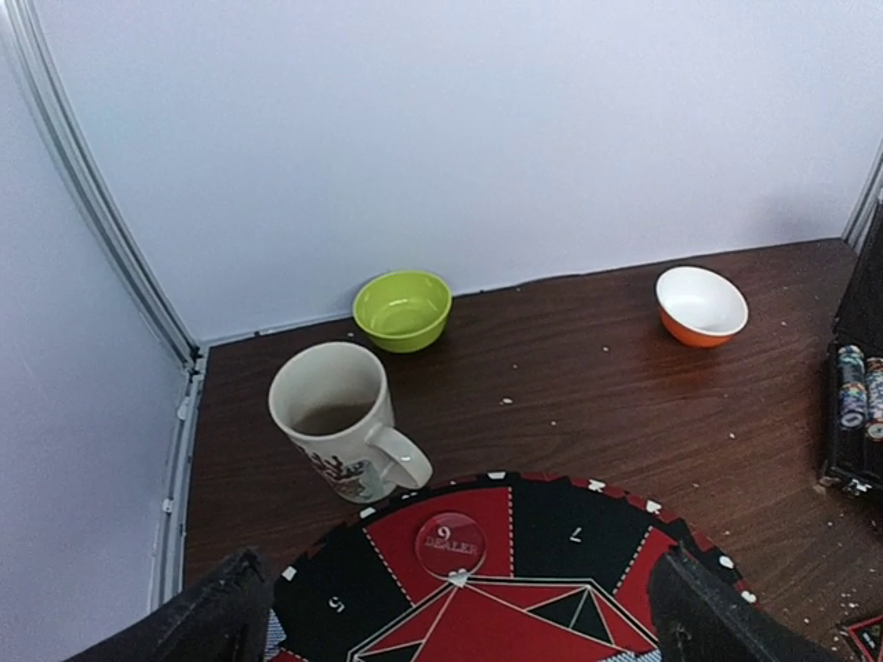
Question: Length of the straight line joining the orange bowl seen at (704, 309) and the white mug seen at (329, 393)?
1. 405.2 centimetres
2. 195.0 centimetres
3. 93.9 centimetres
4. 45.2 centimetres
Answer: 4

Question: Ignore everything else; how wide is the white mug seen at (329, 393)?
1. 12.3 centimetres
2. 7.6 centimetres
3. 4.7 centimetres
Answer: 2

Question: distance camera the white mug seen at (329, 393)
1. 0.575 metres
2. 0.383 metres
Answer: 2

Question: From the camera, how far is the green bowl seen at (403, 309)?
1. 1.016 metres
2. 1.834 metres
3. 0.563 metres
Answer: 3

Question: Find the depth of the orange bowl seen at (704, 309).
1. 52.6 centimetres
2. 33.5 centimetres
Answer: 1

